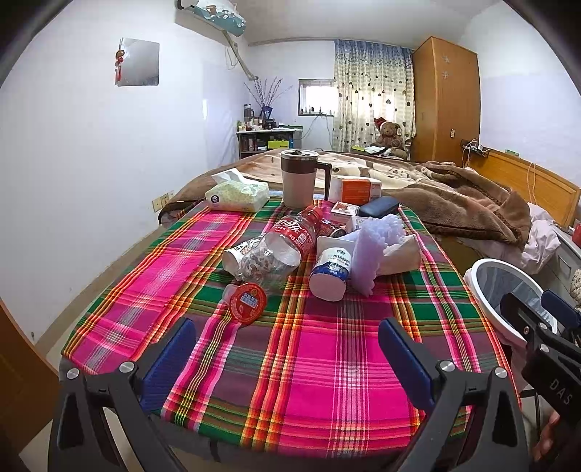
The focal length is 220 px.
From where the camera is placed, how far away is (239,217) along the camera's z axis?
48.2 centimetres

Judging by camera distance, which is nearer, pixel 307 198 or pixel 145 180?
pixel 307 198

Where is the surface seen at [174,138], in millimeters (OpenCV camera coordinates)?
(-887, -912, 1411)

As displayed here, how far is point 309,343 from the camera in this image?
0.215 meters

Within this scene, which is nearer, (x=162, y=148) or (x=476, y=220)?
(x=476, y=220)

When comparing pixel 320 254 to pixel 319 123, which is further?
pixel 319 123

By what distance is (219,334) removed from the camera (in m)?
0.221

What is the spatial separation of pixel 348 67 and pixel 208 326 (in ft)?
9.867

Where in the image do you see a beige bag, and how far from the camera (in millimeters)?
(399,256), 271 millimeters

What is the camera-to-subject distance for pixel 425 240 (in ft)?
1.281

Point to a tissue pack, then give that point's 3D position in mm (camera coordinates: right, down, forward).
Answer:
(237, 196), at (-114, -132, 488)

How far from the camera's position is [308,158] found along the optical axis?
1.497ft

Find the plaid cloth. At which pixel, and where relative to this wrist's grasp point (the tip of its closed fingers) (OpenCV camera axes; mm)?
(327, 363), offset (38, 69, 63)

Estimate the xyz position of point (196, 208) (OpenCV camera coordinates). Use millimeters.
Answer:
(-242, -122, 549)

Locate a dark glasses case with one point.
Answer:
(378,209)

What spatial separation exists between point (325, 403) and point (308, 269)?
0.195 metres

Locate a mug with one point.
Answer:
(300, 178)

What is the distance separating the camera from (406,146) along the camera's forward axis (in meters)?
2.247

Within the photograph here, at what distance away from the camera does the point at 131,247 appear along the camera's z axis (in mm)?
1230

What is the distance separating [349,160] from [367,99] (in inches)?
55.66

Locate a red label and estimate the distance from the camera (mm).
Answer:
(294, 234), 277 mm

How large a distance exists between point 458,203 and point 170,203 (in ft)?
3.864

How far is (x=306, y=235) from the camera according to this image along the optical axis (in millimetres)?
285
